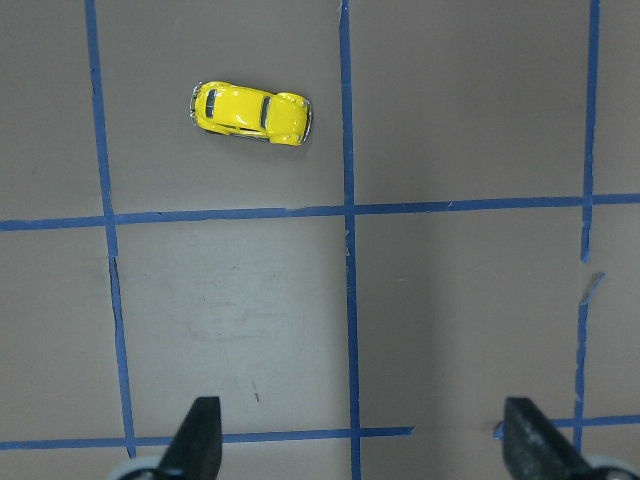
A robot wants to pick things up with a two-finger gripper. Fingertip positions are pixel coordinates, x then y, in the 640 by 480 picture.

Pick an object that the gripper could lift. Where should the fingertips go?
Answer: [[246, 150], [265, 80]]

